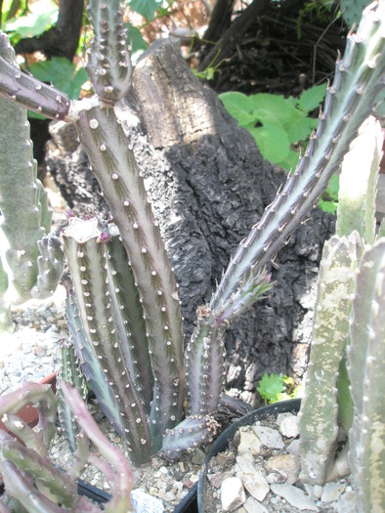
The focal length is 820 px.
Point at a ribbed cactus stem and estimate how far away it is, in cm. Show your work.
Pixel: (142, 260)
Endpoints: (98, 107), (180, 418)
Apparent size = sqrt((180 - 98)**2 + (418 - 107)**2) = 322 px
Actual size ~ 12.5 cm
Depth = focal length * actual size / apparent size = 820 * 12.5 / 322 = 31.8 cm
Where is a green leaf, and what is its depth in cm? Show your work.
Pixel: (61, 75)
Endpoints: (33, 64), (82, 84)
Apparent size = sqrt((82 - 33)**2 + (84 - 64)**2) = 53 px
Actual size ~ 3.9 cm
Depth = focal length * actual size / apparent size = 820 * 3.9 / 53 = 60.3 cm
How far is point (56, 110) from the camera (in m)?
0.28
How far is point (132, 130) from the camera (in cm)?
44.7
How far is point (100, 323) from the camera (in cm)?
31.5
